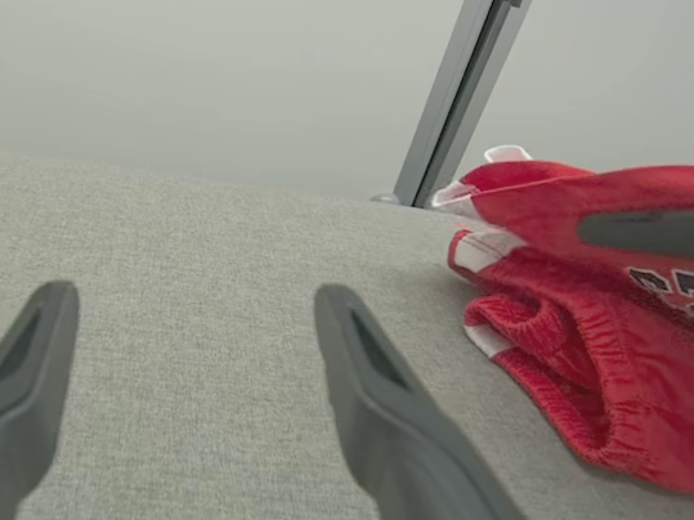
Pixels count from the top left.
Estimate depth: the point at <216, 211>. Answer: 38.1 cm
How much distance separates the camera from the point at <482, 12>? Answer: 68.9 cm
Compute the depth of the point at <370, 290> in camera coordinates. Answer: 33.9 cm
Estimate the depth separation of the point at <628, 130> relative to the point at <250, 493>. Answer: 58.0 cm
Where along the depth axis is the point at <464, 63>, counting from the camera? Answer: 71.8 cm
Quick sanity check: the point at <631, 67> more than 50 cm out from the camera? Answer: yes
